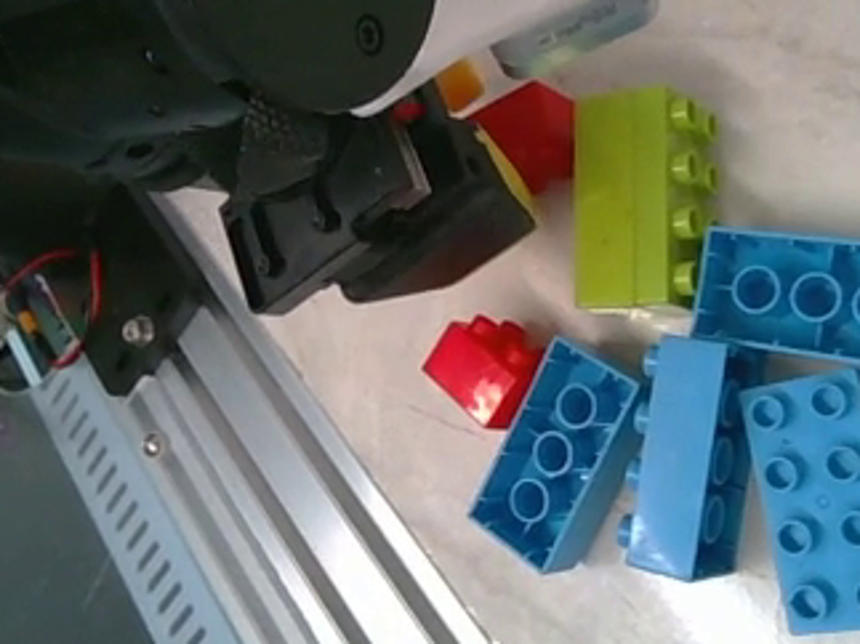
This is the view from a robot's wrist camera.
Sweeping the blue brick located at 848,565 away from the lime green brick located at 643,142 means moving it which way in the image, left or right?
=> right
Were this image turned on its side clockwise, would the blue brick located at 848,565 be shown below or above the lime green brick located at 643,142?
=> below
